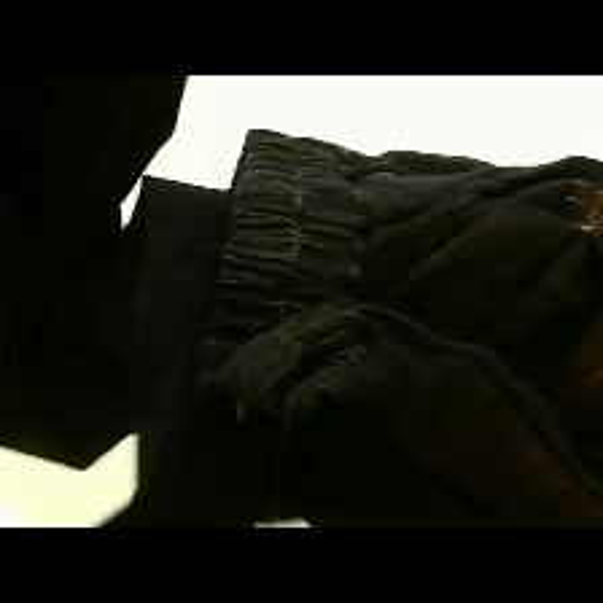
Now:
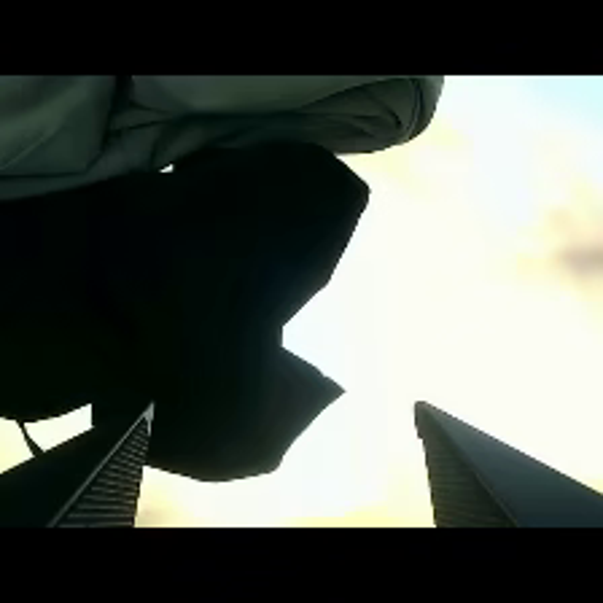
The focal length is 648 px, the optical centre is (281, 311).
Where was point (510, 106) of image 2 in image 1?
out of view
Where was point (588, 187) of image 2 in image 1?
out of view
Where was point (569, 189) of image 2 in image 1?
out of view
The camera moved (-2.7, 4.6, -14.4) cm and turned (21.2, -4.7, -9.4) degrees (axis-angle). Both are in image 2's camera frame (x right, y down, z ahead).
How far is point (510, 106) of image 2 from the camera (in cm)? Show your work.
Match in image 1: out of view, so can't triangulate
Estimated depth ~ 42.8 cm
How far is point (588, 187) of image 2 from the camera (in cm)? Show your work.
Match in image 1: out of view, so can't triangulate
Estimated depth ~ 41.2 cm
